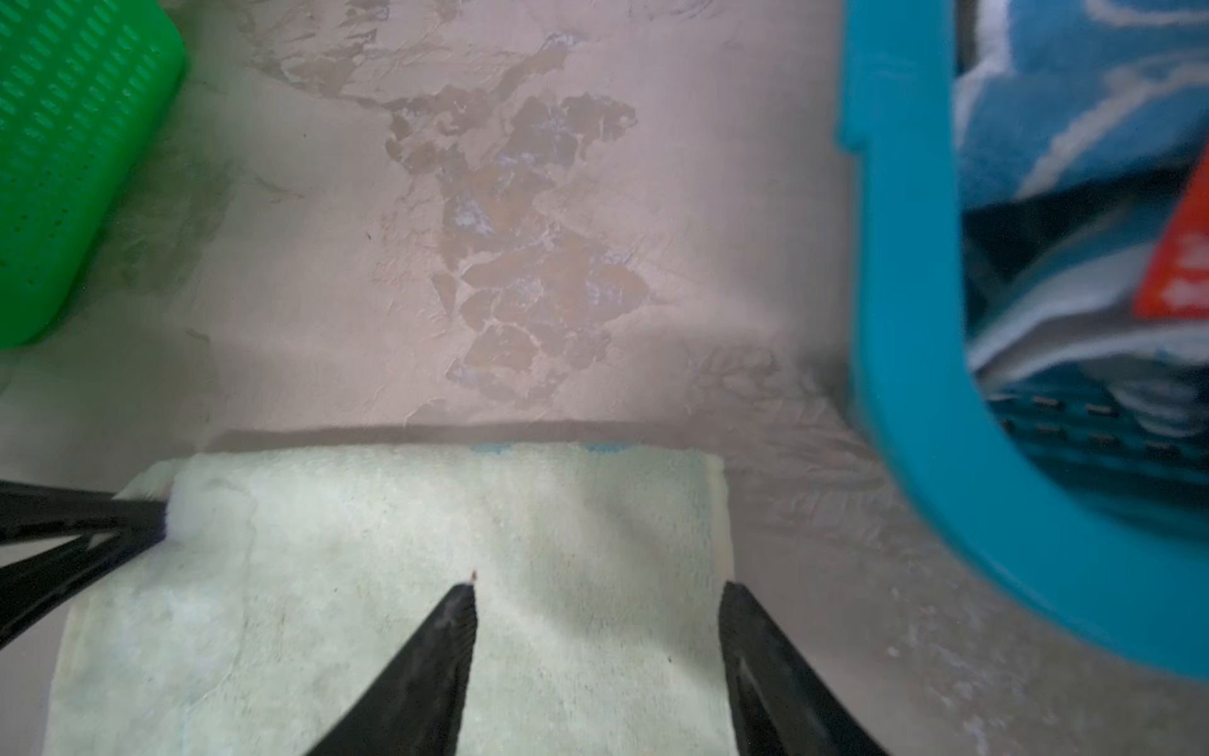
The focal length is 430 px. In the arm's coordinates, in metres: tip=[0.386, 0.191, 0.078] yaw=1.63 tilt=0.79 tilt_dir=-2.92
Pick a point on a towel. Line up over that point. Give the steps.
Towel: at (228, 644)
Where the gripper would land: (620, 579)
Offset right in the image ≈ -0.154 m
Offset up in the image ≈ -0.024 m
Image right, in the arm's axes = (cos(yaw), sin(yaw)) = (cos(1.63), sin(1.63)) = (-0.059, 0.998)
Image up, in the arm's axes = (-sin(yaw), cos(yaw)) = (-0.998, -0.059)
Move = offset right · image right + offset up · image up = -0.154 · (-0.059, 0.998) + (-0.024) · (-0.998, -0.059) = (0.033, -0.152) m
New position = tip + move = (0.386, 0.191) + (0.033, -0.152) = (0.419, 0.039) m
Length of the move = √(0.033² + (-0.152)²) = 0.156 m
Lined up already (within 0.02 m)? 0.156 ≥ 0.02, so no
